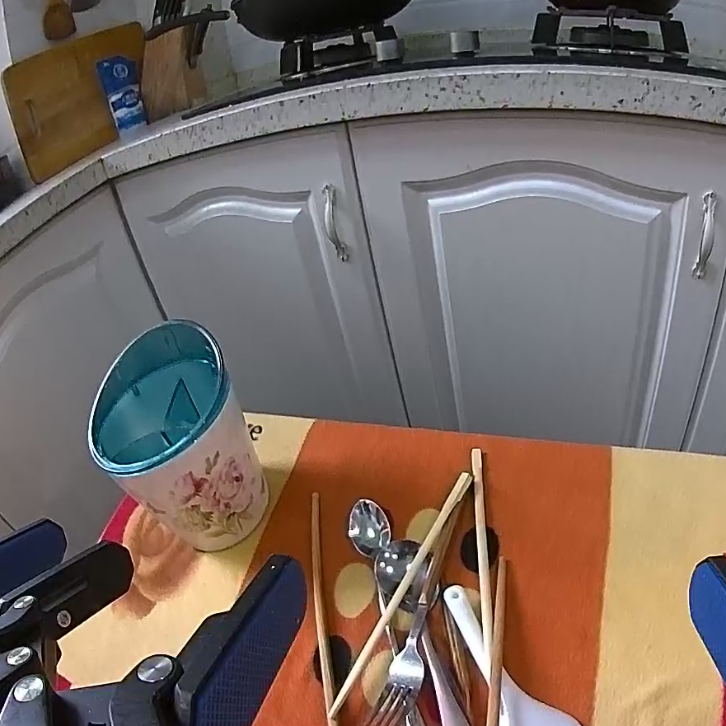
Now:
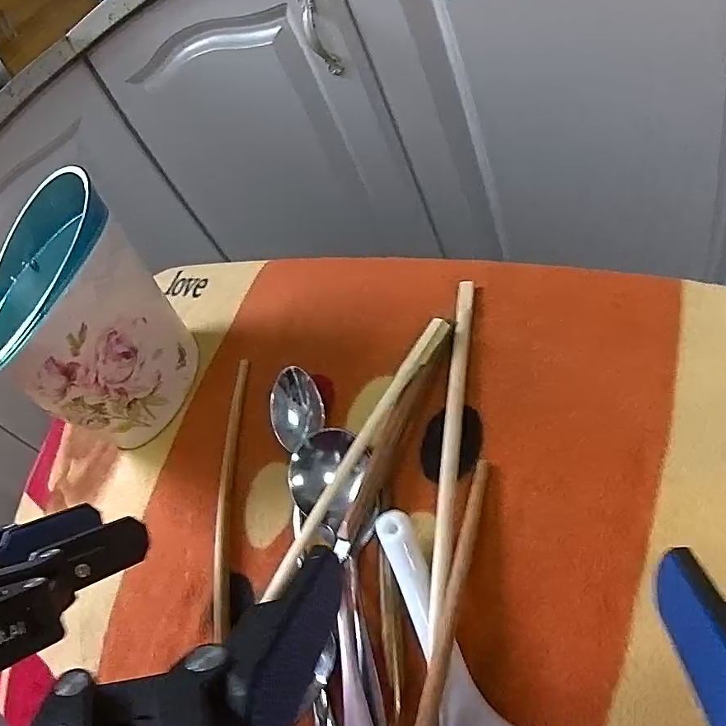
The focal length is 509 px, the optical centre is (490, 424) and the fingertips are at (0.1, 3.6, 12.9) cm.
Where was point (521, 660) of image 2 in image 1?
[540, 669]
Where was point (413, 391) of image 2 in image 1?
[454, 517]
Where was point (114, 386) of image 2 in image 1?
[224, 501]
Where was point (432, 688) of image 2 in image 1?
[493, 690]
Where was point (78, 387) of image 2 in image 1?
[200, 498]
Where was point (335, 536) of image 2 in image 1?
[414, 606]
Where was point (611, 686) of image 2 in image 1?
[595, 679]
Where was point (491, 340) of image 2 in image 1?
[496, 486]
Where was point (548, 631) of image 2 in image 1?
[554, 651]
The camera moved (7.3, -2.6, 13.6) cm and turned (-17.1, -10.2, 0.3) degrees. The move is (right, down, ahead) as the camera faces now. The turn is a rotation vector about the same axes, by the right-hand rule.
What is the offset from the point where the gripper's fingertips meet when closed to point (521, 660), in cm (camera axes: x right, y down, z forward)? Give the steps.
Match in image 1: (540, 669)
Lens distortion: too large to triangulate
Estimated depth ≈ 16.9 cm
Right of the camera ≈ 1.1 cm
Down from the camera ≈ 8.5 cm
Offset = (right, down, depth) - fingertips = (1.1, 8.5, 16.9) - (0.1, 3.6, 12.9) = (1.0, 4.9, 4.0) cm
Would closing now pinch that exact spot? no
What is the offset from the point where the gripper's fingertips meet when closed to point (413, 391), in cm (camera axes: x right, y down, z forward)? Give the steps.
Match in image 1: (454, 517)
Lens distortion: small
Corrected for the turn = (454, 517) rotated by (17.1, 10.2, -0.3) degrees = (546, 363)
Disparity in x = 546 - 413 = 133 px
Pixels from centre = 546 - 490 = 56 px
Depth = (focal length · move right - pixels from centre · move ahead) / disparity = (509 · 7.3 - 56 · 13.6) / 133 = (3715.7 - 761.6) / 133 = 2954.1 / 133 = 22.2 cm
Right of the camera = (x - centre x) · depth / focal length = (413 - 490) · 22.2 / 509 = -3.4 cm
Down from the camera = (y - centre y) · depth / focal length = (391 - 424) · 22.2 / 509 = -1.4 cm
Offset = (right, down, depth) - fingertips = (-3.4, -1.4, 22.2) - (0.1, 3.6, 12.9) = (-3.5, -5.0, 9.3) cm
Would closing now pinch that exact spot? no
